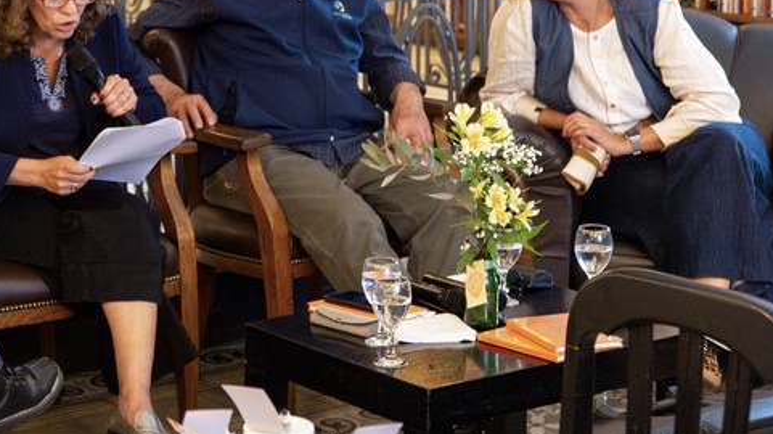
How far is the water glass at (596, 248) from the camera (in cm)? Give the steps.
Edge pixels: (591, 223), (591, 280)
True span ≈ 9.9 cm
Span in the image = 280 - 223 = 57 px
Focal length ≈ 1770 px
Distance from the camera = focal length · true span / span in the image = 1770 · 9.9 / 57 = 307.4 cm
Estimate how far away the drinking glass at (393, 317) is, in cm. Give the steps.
Edge pixels: (392, 277), (393, 369)
True span ≈ 15.0 cm
Span in the image = √((393 - 392)² + (369 - 277)²) = 92 px
Distance from the camera = focal length · true span / span in the image = 1770 · 15.0 / 92 = 288.6 cm
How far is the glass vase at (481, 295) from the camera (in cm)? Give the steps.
Edge pixels: (481, 258), (481, 331)
True span ≈ 12.6 cm
Span in the image = 331 - 258 = 73 px
Distance from the camera = focal length · true span / span in the image = 1770 · 12.6 / 73 = 305.5 cm
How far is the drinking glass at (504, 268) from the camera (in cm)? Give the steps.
Edge pixels: (510, 243), (506, 306)
True span ≈ 11.1 cm
Span in the image = √((510 - 506)² + (306 - 243)²) = 63 px
Distance from the camera = focal length · true span / span in the image = 1770 · 11.1 / 63 = 311.9 cm
